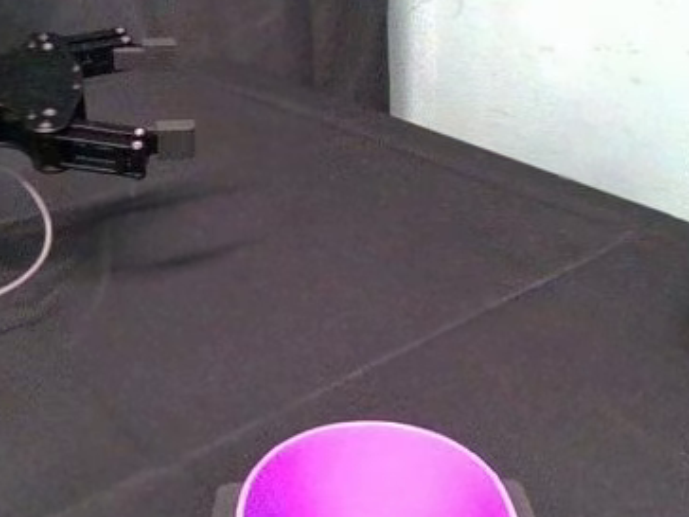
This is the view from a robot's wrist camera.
**Let me know the depth of the spot at pixel (x=371, y=105).
1. 48.7 centimetres
2. 23.3 centimetres
3. 101.7 centimetres
4. 11.2 centimetres**
3.

**How far would I have to move to get from the spot at pixel (x=53, y=432) to the spot at pixel (x=135, y=154) in a straight line?
1. 4.8 centimetres
2. 13.1 centimetres
3. 8.0 centimetres
4. 21.6 centimetres**
2.

**Which sits further from the lens, the spot at pixel (x=23, y=360) or the spot at pixel (x=288, y=169)?
1. the spot at pixel (x=288, y=169)
2. the spot at pixel (x=23, y=360)**
1.

**Which of these is closer to the viewer: the spot at pixel (x=135, y=154) or the spot at pixel (x=250, y=230)?
1. the spot at pixel (x=250, y=230)
2. the spot at pixel (x=135, y=154)**
2.

**Tell me the distance between the camera and the spot at pixel (x=53, y=432).
1. 57.0 centimetres
2. 8.7 centimetres
3. 30.4 centimetres
4. 16.2 centimetres**
3.

